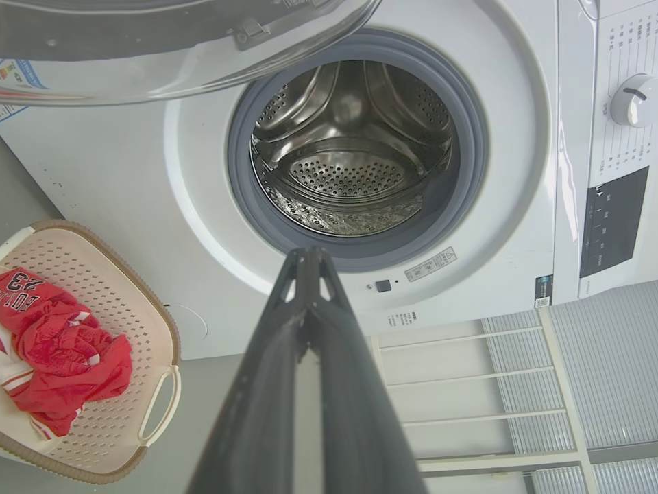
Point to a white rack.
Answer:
[565, 386]

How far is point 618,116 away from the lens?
381 mm

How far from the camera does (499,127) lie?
411mm

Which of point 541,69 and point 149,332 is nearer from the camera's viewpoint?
point 541,69

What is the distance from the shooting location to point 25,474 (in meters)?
0.42

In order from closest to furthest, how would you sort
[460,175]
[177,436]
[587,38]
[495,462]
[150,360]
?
[587,38] → [460,175] → [150,360] → [177,436] → [495,462]

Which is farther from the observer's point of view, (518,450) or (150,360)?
(518,450)

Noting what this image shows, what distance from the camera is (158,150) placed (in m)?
0.44

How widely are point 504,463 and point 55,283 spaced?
218.3 cm

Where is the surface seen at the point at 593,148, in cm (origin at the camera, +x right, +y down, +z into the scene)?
(32.0, -11.9, 40.9)

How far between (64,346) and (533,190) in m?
0.63

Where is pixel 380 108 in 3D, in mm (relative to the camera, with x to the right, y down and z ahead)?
(114, -314, 759)

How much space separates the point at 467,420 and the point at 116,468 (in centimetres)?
199.3

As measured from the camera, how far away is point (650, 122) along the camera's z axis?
38.1cm

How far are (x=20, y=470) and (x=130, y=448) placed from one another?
0.15 meters

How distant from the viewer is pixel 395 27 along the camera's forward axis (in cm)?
36.2

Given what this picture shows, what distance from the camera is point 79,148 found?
1.450 ft

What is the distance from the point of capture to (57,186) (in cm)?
48.2
